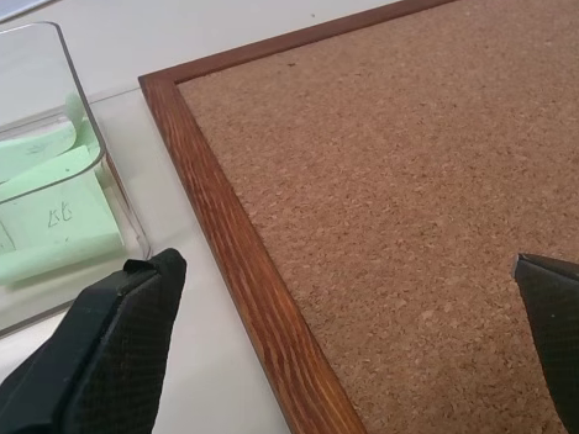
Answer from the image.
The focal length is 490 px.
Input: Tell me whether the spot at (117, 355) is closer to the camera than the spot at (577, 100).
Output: yep
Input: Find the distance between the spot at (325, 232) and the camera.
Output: 7 in
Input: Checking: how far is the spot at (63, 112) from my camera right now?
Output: 10 in
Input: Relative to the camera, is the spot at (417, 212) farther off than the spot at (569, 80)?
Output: nope
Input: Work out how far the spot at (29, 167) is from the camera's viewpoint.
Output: 9 in
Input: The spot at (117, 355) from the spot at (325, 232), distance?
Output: 5 in
